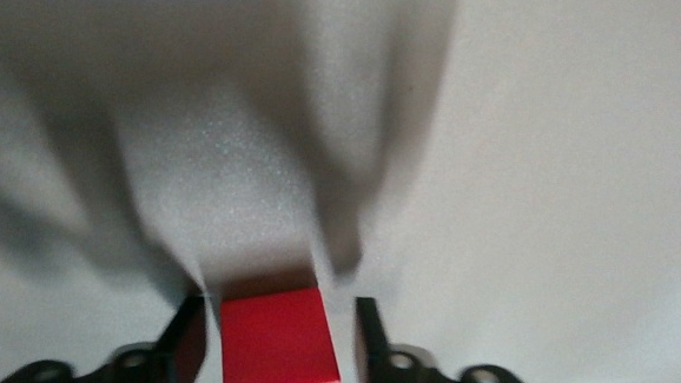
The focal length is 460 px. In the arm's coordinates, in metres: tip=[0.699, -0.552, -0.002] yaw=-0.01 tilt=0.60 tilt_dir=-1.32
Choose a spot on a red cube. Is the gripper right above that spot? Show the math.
Red cube: pixel (282, 380)
Spot straight below the gripper: (278, 339)
Gap right in the picture ≈ -0.001 m
Gap up in the picture ≈ 0.025 m (measured parallel to the ground, though from here the point appears below the landing spot)
Picture right, in the arm's axes = (cos(yaw), sin(yaw)) = (cos(-0.01), sin(-0.01)) = (1.000, -0.010)
Picture up, in the arm's axes = (-sin(yaw), cos(yaw)) = (0.010, 1.000)
Move = gap right × picture right + gap up × picture up = -0.001 × (1.000, -0.010) + 0.025 × (0.010, 1.000) = (-0.001, 0.025) m
Target = tip + move = (0.699, -0.552) + (-0.001, 0.025) = (0.698, -0.527) m
Distance to move = √((-0.001)² + 0.025²) = 0.025 m
Lined up (within 0.02 m)? 0.025 ≥ 0.02, so no
